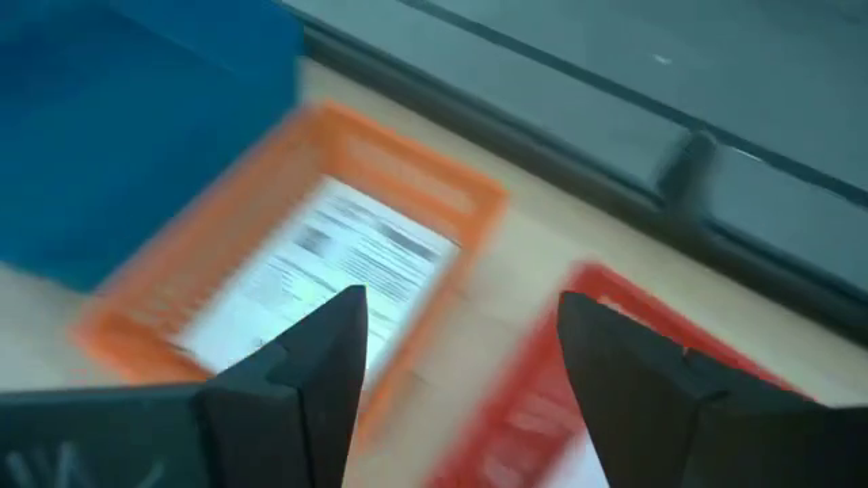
<question>Should the gripper move to the right or to the left in order to pull away from the orange basket at 408,178?</question>
<answer>right</answer>
<question>If the orange basket at 408,178 stays put, which way does the red basket at 638,290 go to reach it, right or left?</question>
<answer>left</answer>
<question>If someone slid the orange basket at 408,178 over to the red basket at 638,290, would it travel up or down in the frame?</question>
<answer>down</answer>
